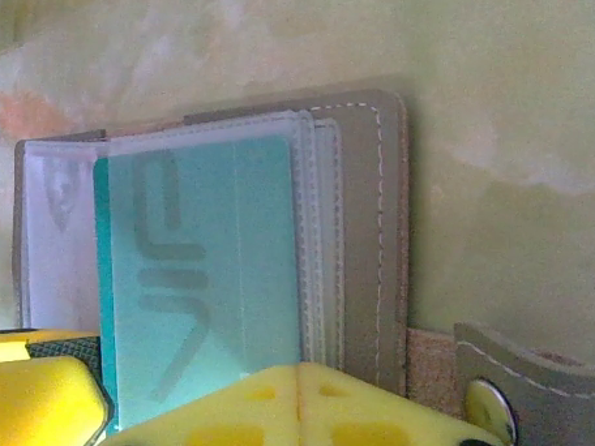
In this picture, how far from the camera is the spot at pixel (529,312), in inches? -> ~3.0 in
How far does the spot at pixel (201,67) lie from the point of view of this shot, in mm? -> ~124 mm
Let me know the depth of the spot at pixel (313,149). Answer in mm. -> ~93 mm
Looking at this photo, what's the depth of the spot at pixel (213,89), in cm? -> ~12.1 cm
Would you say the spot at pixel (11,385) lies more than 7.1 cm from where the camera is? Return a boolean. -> true
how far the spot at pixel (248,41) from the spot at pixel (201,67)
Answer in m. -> ~0.017 m
